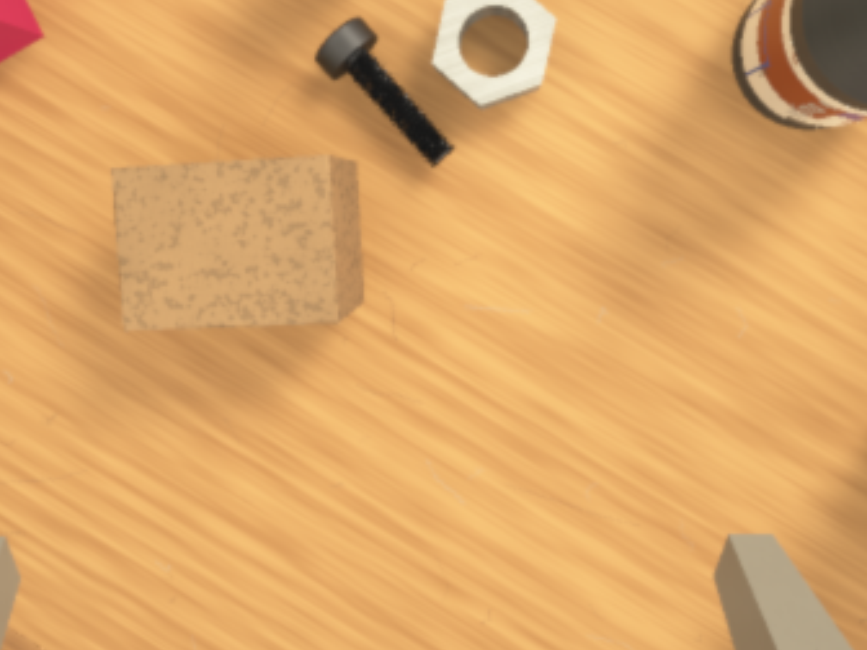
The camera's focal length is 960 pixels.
Operator: Distance, please: fingertips to the box near 238,243. Report lengths in inches. Use a full sentence.
Robot: From the end effector fingertips to the box near 238,243 it is 8.6 inches.
Operator: How much further along its pointing direction must the tool tip go to reach the level of the nut near 486,6? Report lengths in inches. Use a full sentence.
Robot: The along-axis distance from the fingertips to the nut near 486,6 works out to 10.3 inches.
Operator: What's the remaining forward stroke to the bolt? Report lengths in inches. Use a full sentence.
Robot: To be level with the bolt, the gripper must still advance 10.0 inches.
Operator: How much does the wrist need to advance for the fingertips to be even with the point at 731,163? Report lengths in inches. Use a full sentence.
Robot: The forward offset of the point at 731,163 from the gripper's fingertips along the approach axis is 9.5 inches.
